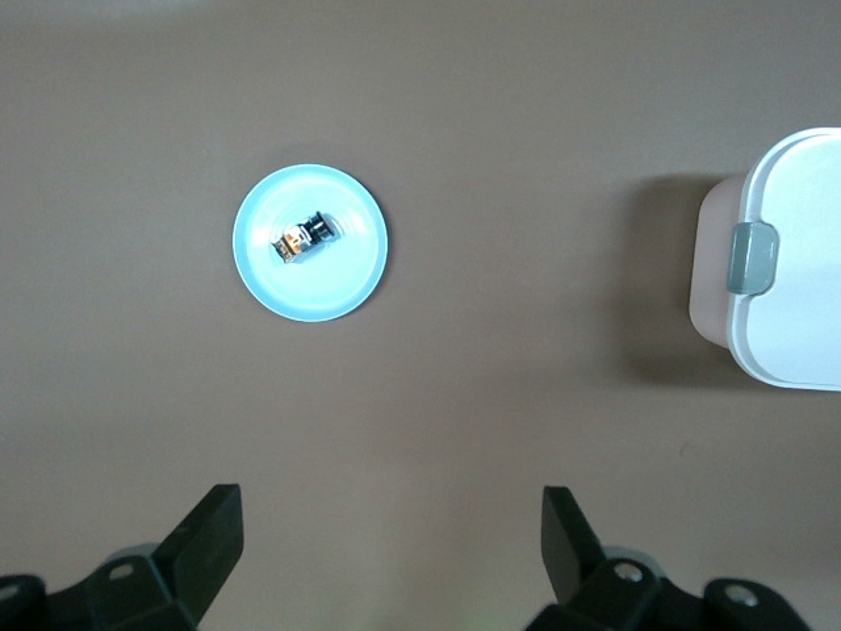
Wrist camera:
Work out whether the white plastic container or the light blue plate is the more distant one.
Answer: the light blue plate
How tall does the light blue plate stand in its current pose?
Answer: 1.5 cm
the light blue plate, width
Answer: 18.4 cm
